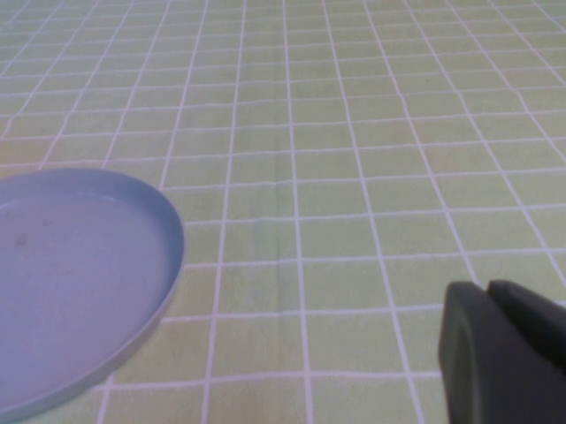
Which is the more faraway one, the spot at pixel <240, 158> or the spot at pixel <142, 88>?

the spot at pixel <142, 88>

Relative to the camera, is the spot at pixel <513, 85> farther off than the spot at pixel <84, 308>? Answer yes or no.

yes

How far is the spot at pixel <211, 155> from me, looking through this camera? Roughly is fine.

16 in

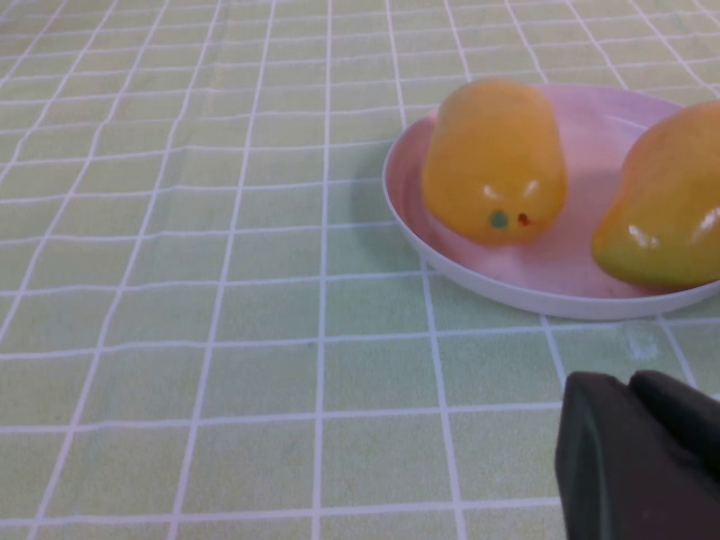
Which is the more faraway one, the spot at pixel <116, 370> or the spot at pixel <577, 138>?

the spot at pixel <577, 138>

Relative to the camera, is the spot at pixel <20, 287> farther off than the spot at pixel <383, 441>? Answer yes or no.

yes

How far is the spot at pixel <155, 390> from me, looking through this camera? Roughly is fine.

11 in

